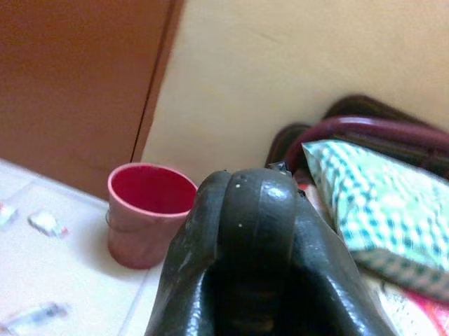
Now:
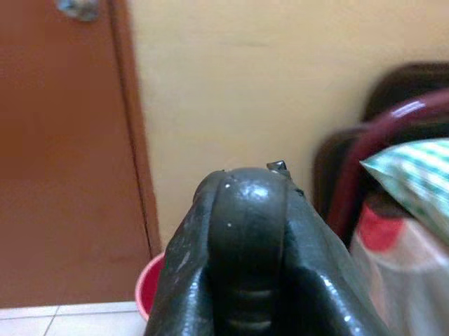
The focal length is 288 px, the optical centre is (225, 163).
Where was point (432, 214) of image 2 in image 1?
[323, 178]
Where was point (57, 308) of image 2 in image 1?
[39, 177]
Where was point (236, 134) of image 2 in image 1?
[229, 96]
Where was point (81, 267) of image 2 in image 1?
[72, 151]
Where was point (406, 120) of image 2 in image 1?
[342, 127]
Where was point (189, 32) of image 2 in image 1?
[226, 8]
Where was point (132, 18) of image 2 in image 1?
out of view
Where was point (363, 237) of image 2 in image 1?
hidden
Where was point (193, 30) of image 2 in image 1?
[230, 8]
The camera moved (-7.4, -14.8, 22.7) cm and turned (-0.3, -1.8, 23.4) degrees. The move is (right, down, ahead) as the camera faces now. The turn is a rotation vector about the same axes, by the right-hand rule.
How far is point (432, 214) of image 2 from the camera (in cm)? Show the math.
Match in image 1: (323, 178)
Lens distortion: small
With the camera's turn undone = (323, 178) rotated by (0.3, 1.8, -23.4) degrees = (331, 134)
Parallax in x = 331 − 432 = -101 px
Pixels from centre = 331 − 225 = 106 px
Depth = (focal length × move right − pixels from centre × move ahead) / parallax = (288 × (-7.4) − 106 × 22.7) / (-101) = (-2131.2 − 2406.2) / (-101) = -4537.4 / (-101) = 44.9 cm
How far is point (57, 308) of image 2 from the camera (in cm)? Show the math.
Match in image 1: (39, 177)
Lens distortion: small
With the camera's turn undone = (39, 177) rotated by (0.3, 1.8, -23.4) degrees = (71, 245)
Parallax in y = 245 − 308 = -63 px
Pixels from centre = 245 − 163 = 82 px
Depth = (focal length × move down − pixels from centre × move ahead) / parallax = (288 × (-14.8) − 82 × 22.7) / (-63) = (-4262.4 − 1861.4) / (-63) = -6123.8 / (-63) = 97.2 cm
